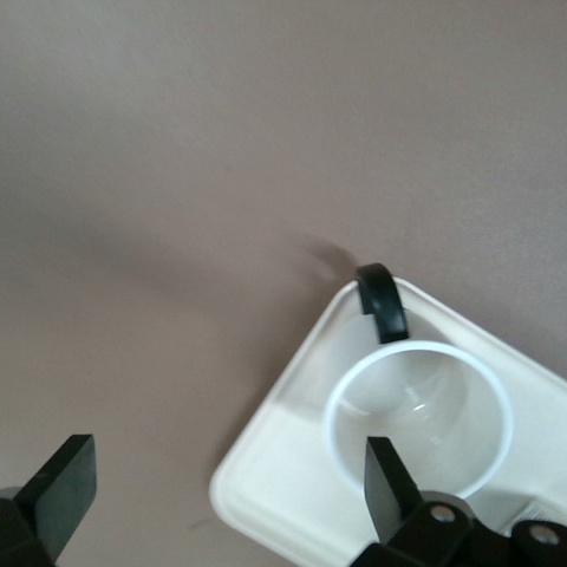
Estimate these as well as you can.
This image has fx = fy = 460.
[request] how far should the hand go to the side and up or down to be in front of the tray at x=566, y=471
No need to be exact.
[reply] Right 23 cm / down 8 cm.
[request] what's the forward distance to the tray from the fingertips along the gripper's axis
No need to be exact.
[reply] Approximately 15 cm.
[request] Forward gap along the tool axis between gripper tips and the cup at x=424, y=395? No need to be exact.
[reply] Approximately 15 cm.
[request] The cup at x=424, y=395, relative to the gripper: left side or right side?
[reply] Right.
